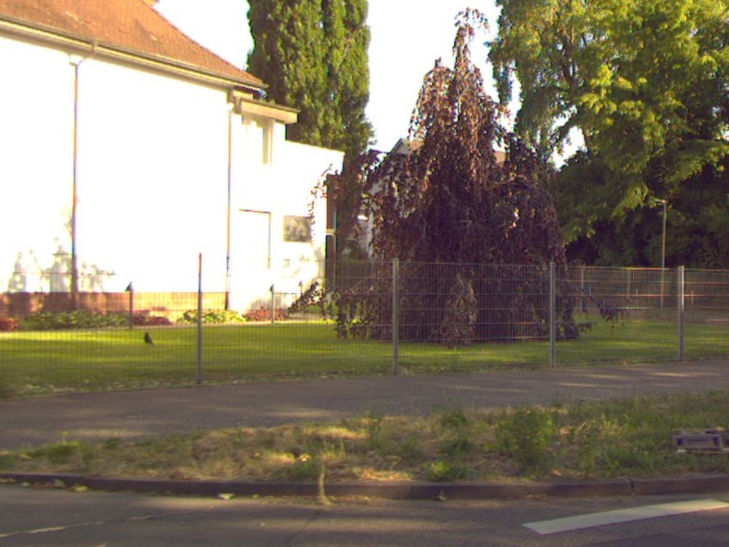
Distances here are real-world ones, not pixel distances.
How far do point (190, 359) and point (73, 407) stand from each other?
11.6 feet

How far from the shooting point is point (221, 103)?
28635 millimetres

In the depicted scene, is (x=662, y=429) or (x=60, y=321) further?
(x=60, y=321)

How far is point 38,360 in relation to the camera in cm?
1271

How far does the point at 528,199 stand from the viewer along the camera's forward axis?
19536 mm

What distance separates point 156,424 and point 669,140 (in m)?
32.6

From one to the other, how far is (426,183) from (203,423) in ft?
39.8

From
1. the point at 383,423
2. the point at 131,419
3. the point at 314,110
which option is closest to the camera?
the point at 383,423

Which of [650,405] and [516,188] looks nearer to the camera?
[650,405]

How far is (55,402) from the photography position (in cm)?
953

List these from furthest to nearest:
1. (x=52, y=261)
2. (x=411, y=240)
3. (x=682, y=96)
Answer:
(x=682, y=96) → (x=52, y=261) → (x=411, y=240)

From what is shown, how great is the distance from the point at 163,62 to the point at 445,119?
11.1 m

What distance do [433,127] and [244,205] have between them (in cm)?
1161

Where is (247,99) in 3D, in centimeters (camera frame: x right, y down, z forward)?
(-349, -521, 2920)

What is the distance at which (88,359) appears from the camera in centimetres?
1255

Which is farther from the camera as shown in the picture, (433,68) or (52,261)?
(52,261)

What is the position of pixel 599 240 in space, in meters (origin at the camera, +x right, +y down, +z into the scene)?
(10.58, -1.43, 39.33)

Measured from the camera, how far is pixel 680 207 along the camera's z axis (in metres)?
37.9

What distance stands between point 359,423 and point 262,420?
92 cm

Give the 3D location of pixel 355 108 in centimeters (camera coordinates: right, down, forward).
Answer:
(-31, -808, 4670)

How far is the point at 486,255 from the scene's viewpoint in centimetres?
1891

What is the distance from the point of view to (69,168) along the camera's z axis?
24.7 meters

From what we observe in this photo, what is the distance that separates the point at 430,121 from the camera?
19890 millimetres
